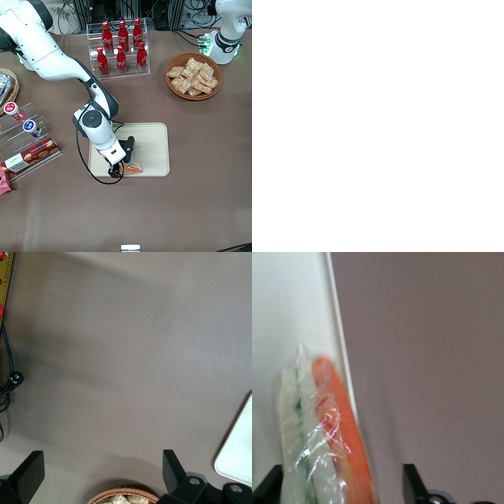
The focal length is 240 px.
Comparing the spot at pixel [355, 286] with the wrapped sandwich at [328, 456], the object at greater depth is the spot at pixel [355, 286].
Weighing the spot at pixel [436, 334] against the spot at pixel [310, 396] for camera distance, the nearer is the spot at pixel [310, 396].
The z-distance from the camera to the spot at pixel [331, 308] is 22.2 centimeters.
